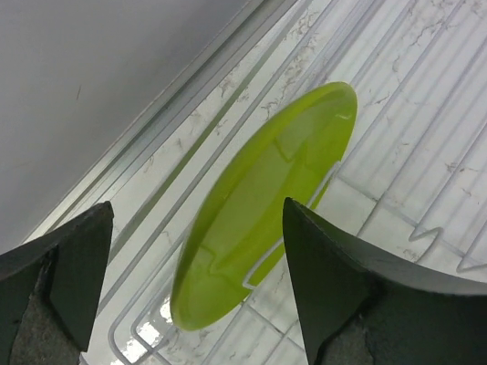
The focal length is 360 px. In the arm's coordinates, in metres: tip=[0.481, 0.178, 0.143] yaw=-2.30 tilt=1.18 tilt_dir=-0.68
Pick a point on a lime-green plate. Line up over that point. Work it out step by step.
Lime-green plate: pixel (268, 192)
Where the gripper would land: (196, 210)
Error right in the image ≈ 0.030 m
Error up in the image ≈ 0.008 m
Image right, in the arm's axes = (cos(yaw), sin(yaw)) = (cos(-2.30), sin(-2.30)) = (-0.666, -0.746)
Image up, in the arm's axes = (-sin(yaw), cos(yaw)) = (0.746, -0.666)
Move = error right * image right + error up * image up = 0.030 * (-0.666, -0.746) + 0.008 * (0.746, -0.666) = (-0.014, -0.028) m
New position = tip + move = (0.481, 0.178) + (-0.014, -0.028) = (0.467, 0.150) m
Length of the move = sqrt((-0.014)^2 + (-0.028)^2) = 0.031 m
Lined up to begin with (within 0.02 m)? 0.031 >= 0.02, so no
